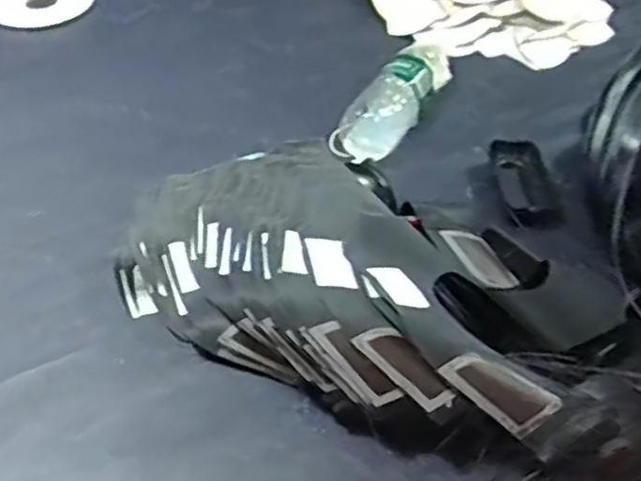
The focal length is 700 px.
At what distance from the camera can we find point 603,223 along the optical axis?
2.321 ft

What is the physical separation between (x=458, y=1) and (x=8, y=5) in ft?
1.97

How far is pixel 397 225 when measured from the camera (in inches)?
22.98

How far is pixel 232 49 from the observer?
87.1 centimetres

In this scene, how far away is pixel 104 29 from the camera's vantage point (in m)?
0.90

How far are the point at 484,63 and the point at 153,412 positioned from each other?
62.8 cm

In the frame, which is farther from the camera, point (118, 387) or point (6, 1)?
point (6, 1)

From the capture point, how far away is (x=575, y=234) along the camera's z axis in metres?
0.69

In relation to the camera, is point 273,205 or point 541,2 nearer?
point 273,205

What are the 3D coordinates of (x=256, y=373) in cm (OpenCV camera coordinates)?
(-5.0, 10.6, 55.6)

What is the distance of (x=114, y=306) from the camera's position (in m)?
0.60

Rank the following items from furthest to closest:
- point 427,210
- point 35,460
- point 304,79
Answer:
1. point 304,79
2. point 427,210
3. point 35,460

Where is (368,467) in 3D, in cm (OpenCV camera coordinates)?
(3.4, 16.3, 50.8)

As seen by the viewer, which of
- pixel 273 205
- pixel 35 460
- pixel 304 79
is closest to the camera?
pixel 35 460

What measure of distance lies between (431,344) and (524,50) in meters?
0.58

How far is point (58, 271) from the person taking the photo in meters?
0.64

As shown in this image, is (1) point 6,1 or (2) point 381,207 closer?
(2) point 381,207

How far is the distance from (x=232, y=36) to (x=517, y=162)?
39.3cm

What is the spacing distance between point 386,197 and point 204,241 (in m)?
0.17

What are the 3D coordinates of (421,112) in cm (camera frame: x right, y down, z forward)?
(11.1, -14.1, 78.2)

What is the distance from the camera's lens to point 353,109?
73.7 cm

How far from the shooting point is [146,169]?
73.4cm

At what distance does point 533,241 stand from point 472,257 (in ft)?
0.24
